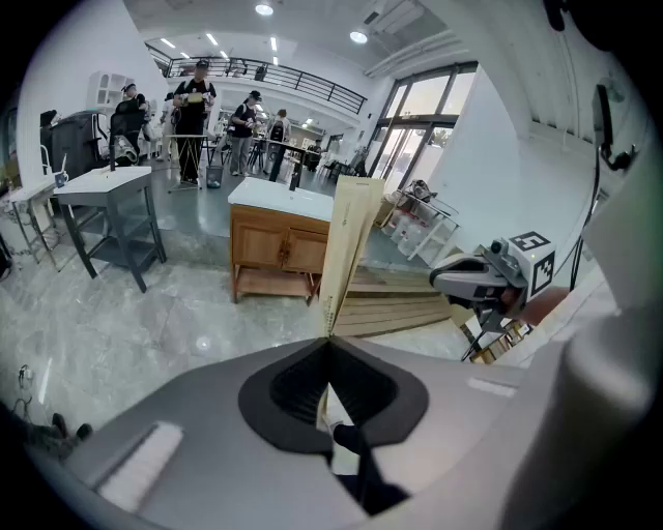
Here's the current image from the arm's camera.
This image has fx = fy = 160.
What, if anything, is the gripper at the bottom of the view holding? No clearly identifiable object
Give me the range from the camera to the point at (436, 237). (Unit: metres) 1.86 meters
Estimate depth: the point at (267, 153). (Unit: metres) 2.74 meters
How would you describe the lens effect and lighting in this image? The image is brightly lit, with strong fisheye distortion and dark corners.
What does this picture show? A wide fisheye view of a bright, open indoor workspace with tables, a wooden cabinet with a white top, several people in the background and a gripper in the foreground.
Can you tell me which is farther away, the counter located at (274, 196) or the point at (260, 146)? The point at (260, 146)
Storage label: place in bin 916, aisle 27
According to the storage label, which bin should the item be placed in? Bin 916
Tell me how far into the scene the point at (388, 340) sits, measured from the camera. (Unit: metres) 1.21 meters
